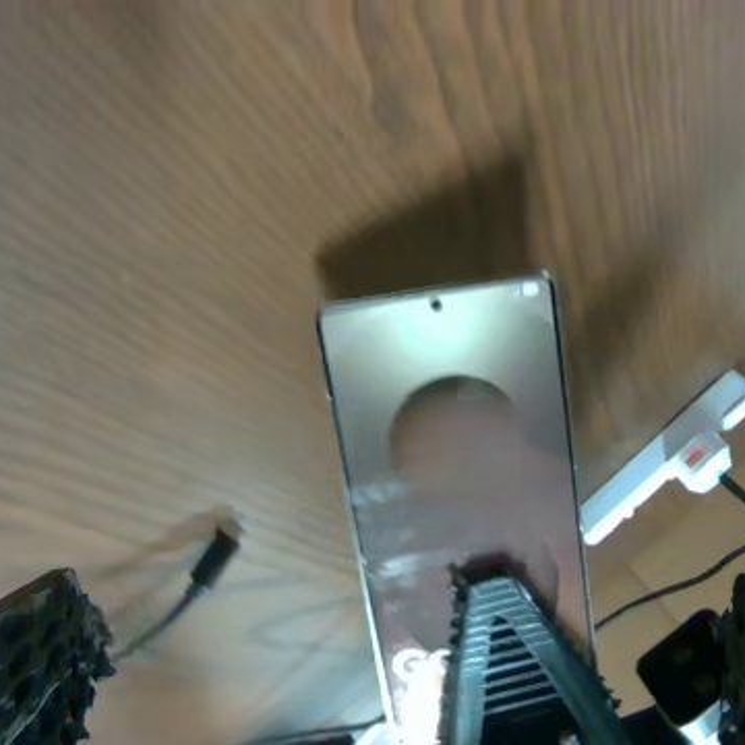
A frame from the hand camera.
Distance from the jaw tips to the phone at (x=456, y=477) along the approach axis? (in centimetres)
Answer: About 11.2 cm along the axis.
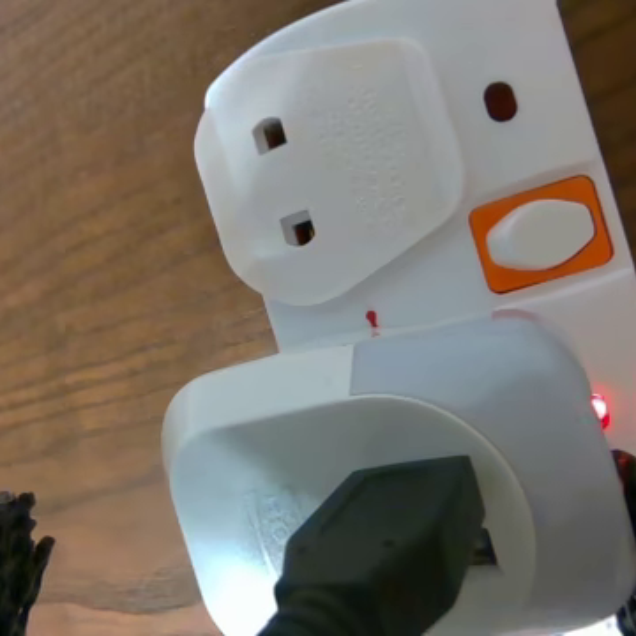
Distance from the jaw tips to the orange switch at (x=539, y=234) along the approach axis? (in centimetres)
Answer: About 2.2 cm along the axis.
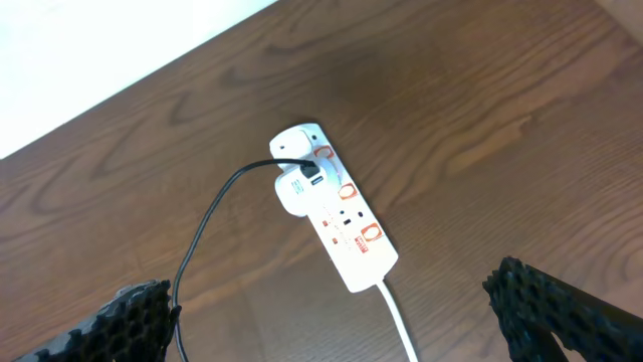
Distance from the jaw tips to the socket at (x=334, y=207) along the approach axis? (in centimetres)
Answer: About 25.3 cm along the axis.
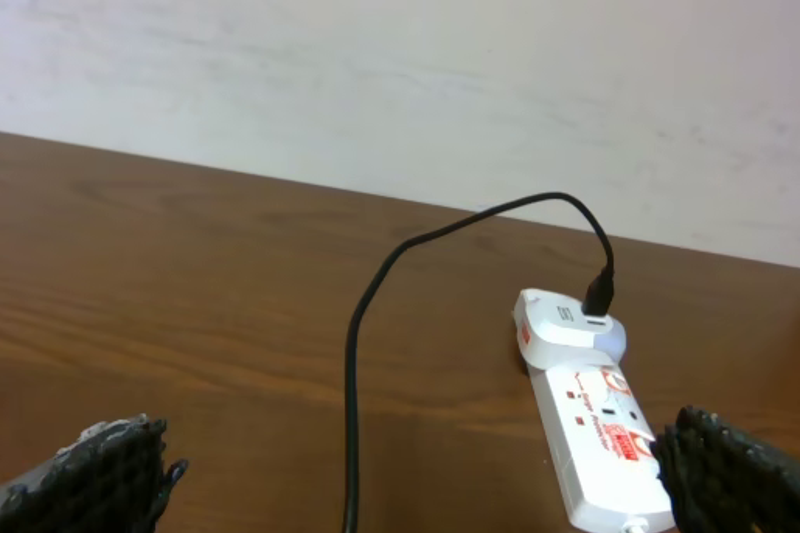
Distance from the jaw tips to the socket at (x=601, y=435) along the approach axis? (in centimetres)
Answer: About 16.2 cm along the axis.
